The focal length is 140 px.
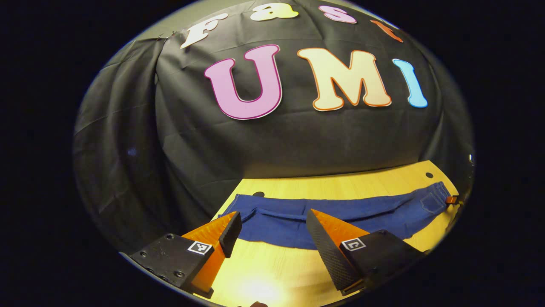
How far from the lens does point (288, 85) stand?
41.7 centimetres

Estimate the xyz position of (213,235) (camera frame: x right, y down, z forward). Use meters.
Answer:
(-0.046, 0.072, 0.084)

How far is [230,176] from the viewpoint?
0.694 m

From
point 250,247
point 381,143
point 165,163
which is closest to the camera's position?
point 250,247

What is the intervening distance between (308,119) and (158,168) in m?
0.794

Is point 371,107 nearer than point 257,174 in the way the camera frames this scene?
Yes

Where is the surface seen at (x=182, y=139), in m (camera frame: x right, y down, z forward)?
(-0.469, -0.095, 0.598)

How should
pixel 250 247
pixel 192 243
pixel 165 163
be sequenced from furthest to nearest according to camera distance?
1. pixel 165 163
2. pixel 250 247
3. pixel 192 243

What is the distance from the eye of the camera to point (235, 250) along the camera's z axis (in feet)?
0.939

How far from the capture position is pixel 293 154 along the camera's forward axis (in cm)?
56.8

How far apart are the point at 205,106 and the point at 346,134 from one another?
602 mm

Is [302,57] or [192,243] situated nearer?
[192,243]

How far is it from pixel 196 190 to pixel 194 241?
84.5 cm

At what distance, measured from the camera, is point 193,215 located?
0.691m

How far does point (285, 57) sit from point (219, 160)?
595 mm

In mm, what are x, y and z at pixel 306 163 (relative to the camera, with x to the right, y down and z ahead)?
(152, 39, 581)

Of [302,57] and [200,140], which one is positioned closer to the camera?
[302,57]

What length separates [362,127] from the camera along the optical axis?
443 millimetres

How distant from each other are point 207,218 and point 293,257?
77.0cm

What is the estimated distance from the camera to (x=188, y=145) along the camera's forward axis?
614 millimetres

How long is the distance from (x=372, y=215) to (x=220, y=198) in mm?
801

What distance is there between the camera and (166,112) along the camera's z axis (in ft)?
1.717

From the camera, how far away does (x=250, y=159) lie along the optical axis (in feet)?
2.049
